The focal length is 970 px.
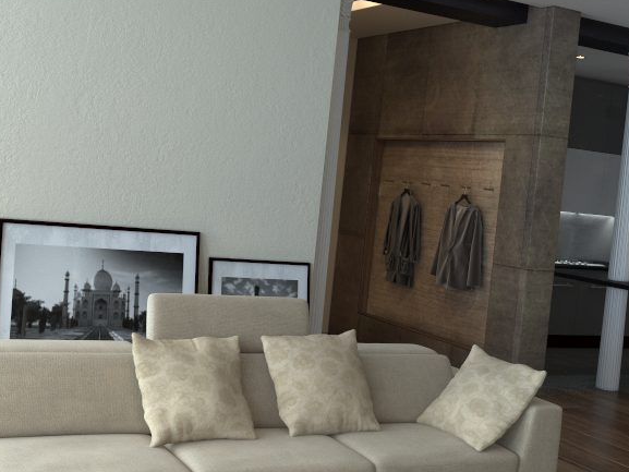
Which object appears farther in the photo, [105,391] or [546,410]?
[546,410]

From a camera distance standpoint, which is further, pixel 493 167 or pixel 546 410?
pixel 493 167

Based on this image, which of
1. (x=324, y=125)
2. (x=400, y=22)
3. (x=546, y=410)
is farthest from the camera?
(x=400, y=22)

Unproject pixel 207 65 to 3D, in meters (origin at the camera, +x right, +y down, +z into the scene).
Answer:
(-0.65, -1.04, 5.88)

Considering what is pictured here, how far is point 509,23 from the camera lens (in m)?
7.41

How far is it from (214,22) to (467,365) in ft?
8.54

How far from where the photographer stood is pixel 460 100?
8032 mm

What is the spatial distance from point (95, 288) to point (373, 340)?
3922 mm

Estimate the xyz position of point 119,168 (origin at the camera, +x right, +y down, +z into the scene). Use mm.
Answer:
(-1144, -398, 5693)

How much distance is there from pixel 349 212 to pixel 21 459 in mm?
6218

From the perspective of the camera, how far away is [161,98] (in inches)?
227

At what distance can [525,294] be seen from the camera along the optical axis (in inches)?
283

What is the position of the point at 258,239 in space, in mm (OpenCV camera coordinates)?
(-351, 19, 6150)

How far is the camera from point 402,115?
8815mm

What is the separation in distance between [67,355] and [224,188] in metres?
2.11

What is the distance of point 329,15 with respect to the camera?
6.22 meters

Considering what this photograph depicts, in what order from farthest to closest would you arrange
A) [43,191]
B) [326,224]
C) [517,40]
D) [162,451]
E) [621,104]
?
[621,104]
[517,40]
[326,224]
[43,191]
[162,451]

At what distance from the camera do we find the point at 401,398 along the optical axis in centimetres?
475

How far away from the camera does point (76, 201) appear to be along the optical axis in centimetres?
560

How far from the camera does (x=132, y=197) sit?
5.75 m

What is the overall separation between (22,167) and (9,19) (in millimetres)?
820

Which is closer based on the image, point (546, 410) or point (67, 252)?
point (546, 410)

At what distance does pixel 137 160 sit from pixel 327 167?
1.55 m
